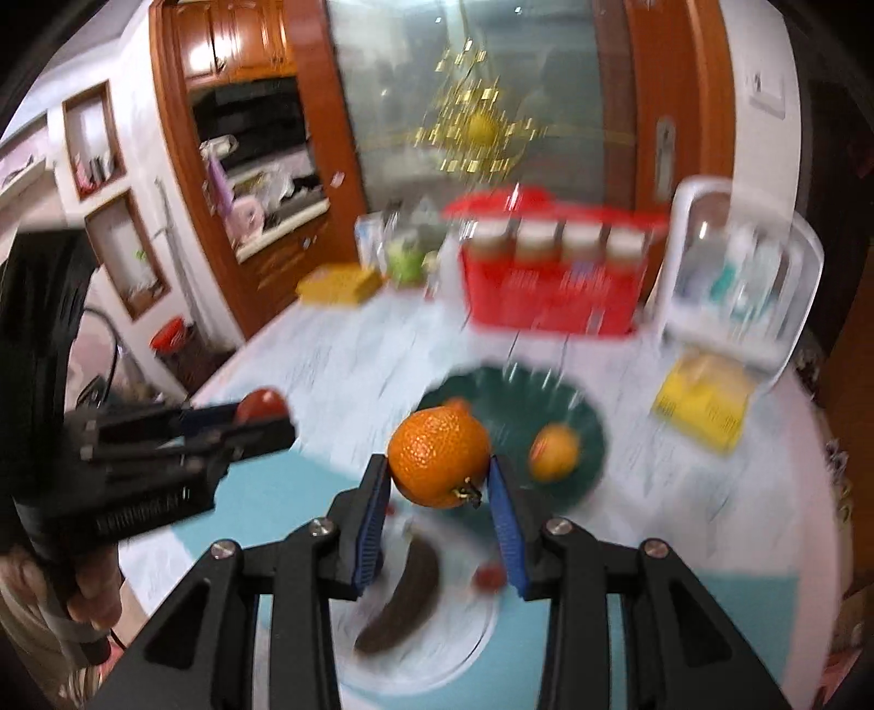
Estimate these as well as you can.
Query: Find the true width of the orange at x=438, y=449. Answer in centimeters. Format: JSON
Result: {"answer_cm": 3.5}
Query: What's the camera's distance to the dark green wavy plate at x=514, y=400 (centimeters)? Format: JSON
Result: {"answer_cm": 43.8}
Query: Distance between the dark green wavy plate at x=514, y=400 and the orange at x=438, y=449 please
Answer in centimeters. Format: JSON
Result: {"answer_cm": 34.7}
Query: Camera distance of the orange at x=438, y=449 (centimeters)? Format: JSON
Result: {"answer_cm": 10.7}
